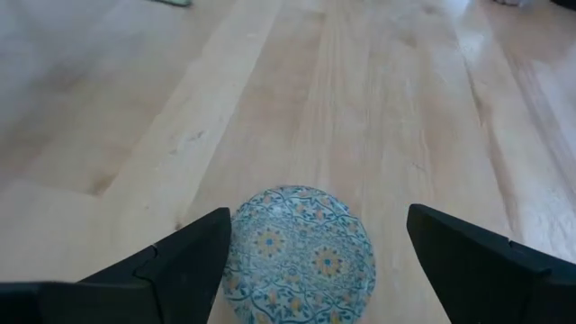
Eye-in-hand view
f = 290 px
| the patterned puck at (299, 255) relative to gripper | 0.007 m left, then 0.015 m down, then 0.004 m back |
